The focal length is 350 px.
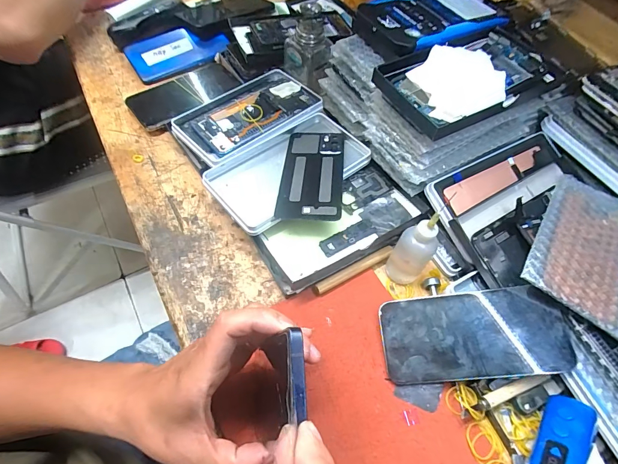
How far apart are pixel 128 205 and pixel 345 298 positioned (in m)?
0.274

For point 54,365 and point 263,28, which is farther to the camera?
point 263,28

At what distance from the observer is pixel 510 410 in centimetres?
32.8

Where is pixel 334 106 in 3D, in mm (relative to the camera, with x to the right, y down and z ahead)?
(35, -167, 472)

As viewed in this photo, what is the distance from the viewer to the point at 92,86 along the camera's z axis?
505 mm

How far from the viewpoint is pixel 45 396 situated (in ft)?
0.905

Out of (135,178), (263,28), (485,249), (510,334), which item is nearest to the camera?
(510,334)

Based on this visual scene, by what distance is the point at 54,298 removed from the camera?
1.026m

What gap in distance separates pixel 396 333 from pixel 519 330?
10.9 cm

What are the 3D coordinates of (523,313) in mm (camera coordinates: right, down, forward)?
(197, 75, 325)

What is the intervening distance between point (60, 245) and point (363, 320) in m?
1.098

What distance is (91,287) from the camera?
1053 mm

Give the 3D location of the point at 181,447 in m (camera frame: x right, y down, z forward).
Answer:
(-0.086, 0.145, 0.237)

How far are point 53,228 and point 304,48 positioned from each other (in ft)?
2.170

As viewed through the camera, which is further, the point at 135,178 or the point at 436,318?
the point at 135,178

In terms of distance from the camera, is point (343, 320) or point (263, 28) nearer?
point (343, 320)

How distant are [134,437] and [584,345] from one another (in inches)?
14.79

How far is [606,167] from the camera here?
389mm

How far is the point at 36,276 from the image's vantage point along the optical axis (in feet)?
3.423

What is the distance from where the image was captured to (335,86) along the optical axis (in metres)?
0.447

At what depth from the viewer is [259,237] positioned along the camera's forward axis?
37.7 cm

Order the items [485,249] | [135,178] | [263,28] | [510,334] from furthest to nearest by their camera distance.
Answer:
[263,28] → [135,178] → [485,249] → [510,334]

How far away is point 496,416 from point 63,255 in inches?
47.29
